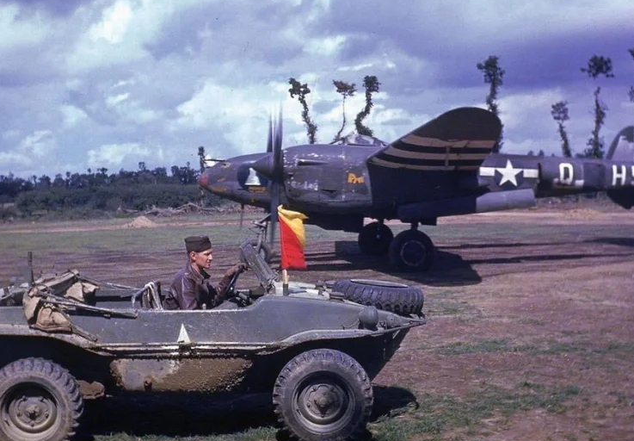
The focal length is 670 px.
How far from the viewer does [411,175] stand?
15450 mm

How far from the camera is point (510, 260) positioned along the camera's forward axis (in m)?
17.7

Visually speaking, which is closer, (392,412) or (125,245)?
(392,412)

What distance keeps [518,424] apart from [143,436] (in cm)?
331

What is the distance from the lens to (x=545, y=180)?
695 inches

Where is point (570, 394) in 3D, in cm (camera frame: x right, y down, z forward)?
(254, 175, 694)

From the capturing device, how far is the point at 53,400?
527 centimetres

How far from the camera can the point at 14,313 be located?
212 inches

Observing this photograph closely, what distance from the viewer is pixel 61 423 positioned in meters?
5.21

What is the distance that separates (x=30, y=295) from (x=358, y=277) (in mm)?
10297

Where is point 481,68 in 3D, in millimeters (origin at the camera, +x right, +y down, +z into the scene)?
(13061, -12112, 54085)

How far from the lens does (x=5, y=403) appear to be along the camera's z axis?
5.19m

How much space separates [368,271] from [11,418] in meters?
11.1

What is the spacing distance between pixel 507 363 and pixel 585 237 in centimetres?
1672

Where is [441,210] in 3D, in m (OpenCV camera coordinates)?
(2.89, -0.23, 15.79)

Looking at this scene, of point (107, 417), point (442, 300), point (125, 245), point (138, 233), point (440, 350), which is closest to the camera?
point (107, 417)

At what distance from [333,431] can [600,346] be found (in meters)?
4.93

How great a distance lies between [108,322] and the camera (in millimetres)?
5404

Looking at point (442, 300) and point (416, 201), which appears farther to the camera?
point (416, 201)

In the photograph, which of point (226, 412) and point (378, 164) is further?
point (378, 164)

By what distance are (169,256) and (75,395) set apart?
14.6 metres

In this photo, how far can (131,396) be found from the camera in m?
6.65

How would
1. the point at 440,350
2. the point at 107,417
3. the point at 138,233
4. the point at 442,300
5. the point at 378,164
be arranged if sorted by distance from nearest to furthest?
the point at 107,417 < the point at 440,350 < the point at 442,300 < the point at 378,164 < the point at 138,233
